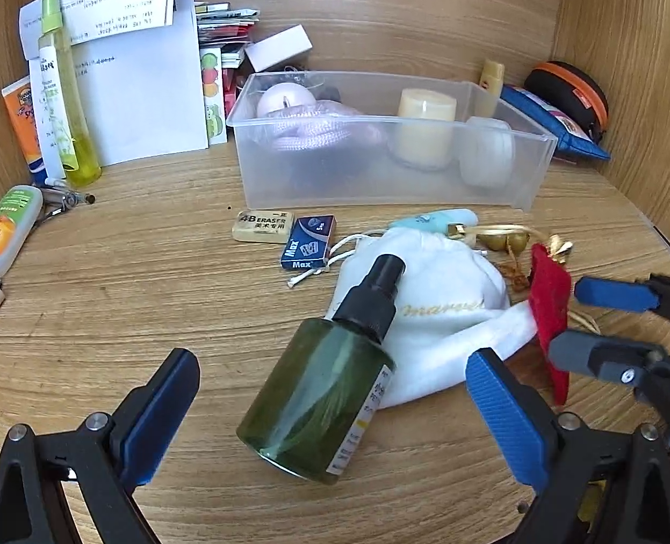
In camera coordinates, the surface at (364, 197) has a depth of 25.0 centimetres.
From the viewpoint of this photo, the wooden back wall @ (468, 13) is 35.4 centimetres away.
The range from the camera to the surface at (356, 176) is 23.4 centimetres.
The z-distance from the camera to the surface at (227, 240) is 21.9 centimetres.
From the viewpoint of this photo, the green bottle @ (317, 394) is 10.1 centimetres away.
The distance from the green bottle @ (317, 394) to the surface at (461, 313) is 7.4 centimetres.
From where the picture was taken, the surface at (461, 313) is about 13.7 centimetres away.
